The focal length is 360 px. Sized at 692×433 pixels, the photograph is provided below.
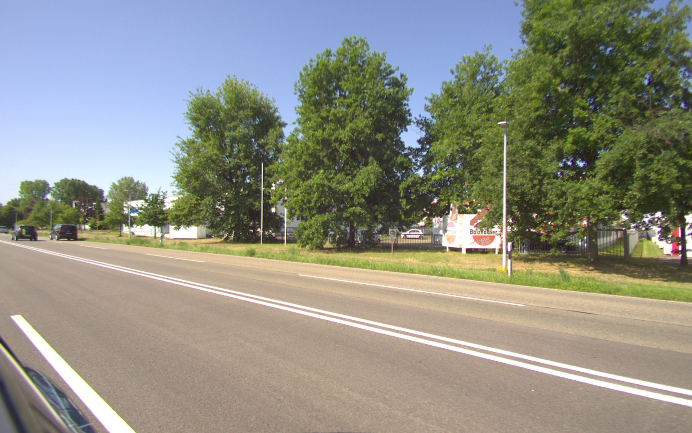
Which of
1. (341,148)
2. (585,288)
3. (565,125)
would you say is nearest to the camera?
(585,288)

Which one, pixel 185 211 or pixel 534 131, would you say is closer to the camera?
pixel 534 131

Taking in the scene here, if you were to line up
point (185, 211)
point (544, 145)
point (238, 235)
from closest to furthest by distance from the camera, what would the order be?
point (544, 145) → point (185, 211) → point (238, 235)

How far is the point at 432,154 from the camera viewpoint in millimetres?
26391

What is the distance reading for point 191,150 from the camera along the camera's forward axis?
110ft

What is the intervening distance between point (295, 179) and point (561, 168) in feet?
50.6

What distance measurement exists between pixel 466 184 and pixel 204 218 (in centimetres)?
2212

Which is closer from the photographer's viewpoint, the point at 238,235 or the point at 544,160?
the point at 544,160

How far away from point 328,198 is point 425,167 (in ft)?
24.8

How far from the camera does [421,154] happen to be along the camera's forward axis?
89.2ft

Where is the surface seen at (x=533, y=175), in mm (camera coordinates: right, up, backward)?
(7777, 1554, -14476)

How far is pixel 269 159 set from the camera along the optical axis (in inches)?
1549

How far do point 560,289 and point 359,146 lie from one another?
50.7ft

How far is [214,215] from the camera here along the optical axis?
32.6m

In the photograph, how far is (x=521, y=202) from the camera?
1712 centimetres

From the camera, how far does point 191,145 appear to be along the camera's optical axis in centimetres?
3381

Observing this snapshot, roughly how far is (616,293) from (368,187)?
14178 mm

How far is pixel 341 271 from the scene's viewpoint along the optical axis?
40.2 ft

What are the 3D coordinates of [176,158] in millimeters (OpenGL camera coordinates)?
(-14525, 4887, -31702)

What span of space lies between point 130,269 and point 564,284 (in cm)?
1266

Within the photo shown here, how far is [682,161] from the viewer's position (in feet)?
42.1

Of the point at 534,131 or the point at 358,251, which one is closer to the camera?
the point at 534,131

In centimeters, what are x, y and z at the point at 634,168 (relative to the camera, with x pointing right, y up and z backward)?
(1015, 156, -1242)
